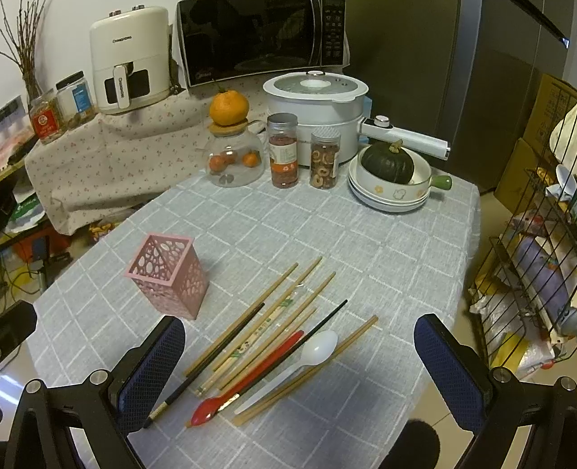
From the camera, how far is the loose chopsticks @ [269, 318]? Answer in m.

0.365 m

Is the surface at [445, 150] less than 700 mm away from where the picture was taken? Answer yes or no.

yes

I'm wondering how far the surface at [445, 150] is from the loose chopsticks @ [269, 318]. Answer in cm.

48.2 cm

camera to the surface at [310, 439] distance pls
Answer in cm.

25.3 cm

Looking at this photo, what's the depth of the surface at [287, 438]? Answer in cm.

25.5 cm

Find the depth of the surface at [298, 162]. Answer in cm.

55.0 cm

